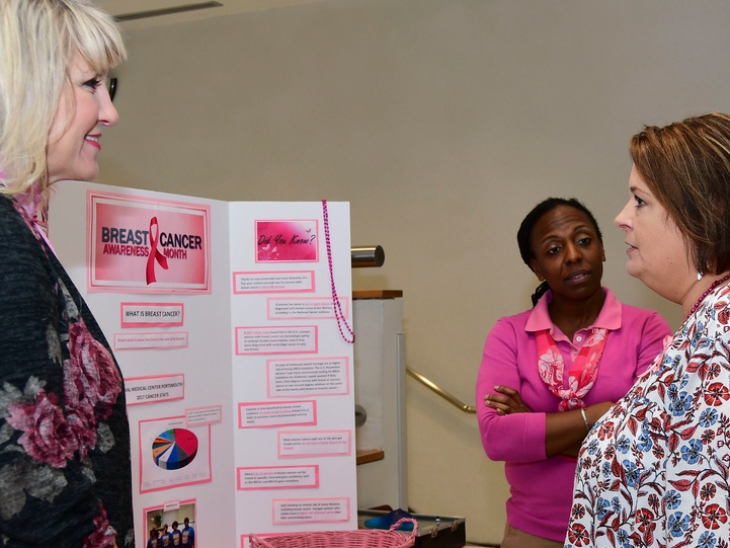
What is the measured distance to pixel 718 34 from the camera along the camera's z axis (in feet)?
13.0

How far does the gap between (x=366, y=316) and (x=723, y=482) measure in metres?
1.75

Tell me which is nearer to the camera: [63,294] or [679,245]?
[63,294]

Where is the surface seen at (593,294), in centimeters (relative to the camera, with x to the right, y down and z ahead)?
(66, 6, 282)

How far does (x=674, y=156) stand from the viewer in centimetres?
170

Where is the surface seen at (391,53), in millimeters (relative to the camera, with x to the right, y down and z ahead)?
(123, -1035, 4584)

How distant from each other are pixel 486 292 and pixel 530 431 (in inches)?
73.4

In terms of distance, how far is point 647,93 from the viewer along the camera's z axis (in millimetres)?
4095

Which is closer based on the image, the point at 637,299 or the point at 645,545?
the point at 645,545

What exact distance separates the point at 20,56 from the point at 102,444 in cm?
50

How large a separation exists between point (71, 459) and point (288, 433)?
168cm

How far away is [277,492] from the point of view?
2.76 meters

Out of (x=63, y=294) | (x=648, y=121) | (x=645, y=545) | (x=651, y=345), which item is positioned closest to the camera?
(x=63, y=294)

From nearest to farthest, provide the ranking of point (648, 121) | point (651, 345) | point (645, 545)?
point (645, 545) < point (651, 345) < point (648, 121)

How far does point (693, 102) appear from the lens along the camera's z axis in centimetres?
402

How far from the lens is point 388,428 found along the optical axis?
3.18 metres

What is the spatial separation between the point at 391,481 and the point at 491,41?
2143mm

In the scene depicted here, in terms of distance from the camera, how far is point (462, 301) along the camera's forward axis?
14.6 feet

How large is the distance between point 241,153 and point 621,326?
271cm

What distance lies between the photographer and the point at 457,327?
4.46 metres

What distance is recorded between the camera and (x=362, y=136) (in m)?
4.67

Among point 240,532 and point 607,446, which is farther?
point 240,532

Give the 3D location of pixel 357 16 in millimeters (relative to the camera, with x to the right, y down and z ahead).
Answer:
(-34, -1221, 4639)
